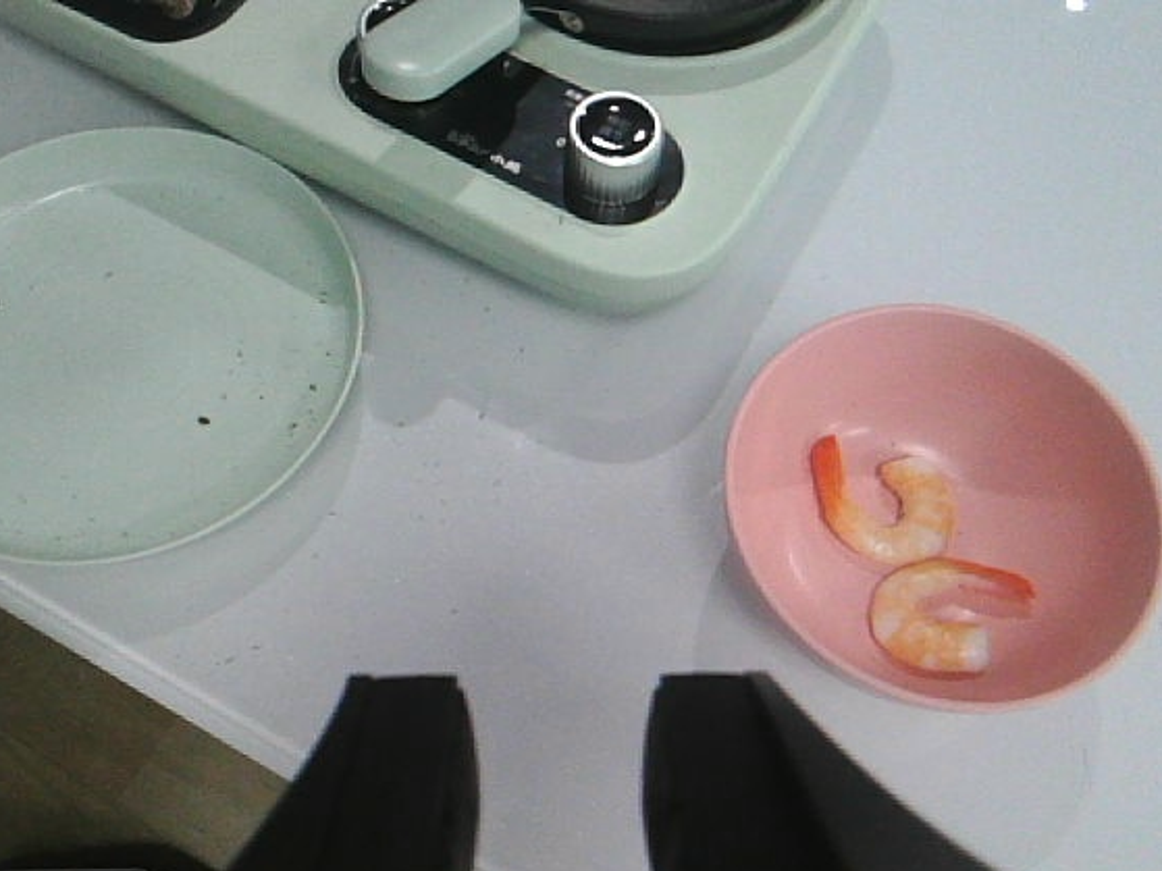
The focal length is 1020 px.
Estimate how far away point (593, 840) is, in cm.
33.1
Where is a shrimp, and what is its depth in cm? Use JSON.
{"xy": [909, 628], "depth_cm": 34.4}
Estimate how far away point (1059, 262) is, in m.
0.422
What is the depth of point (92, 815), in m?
1.064
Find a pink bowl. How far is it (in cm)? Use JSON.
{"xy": [1057, 493], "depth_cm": 34.9}
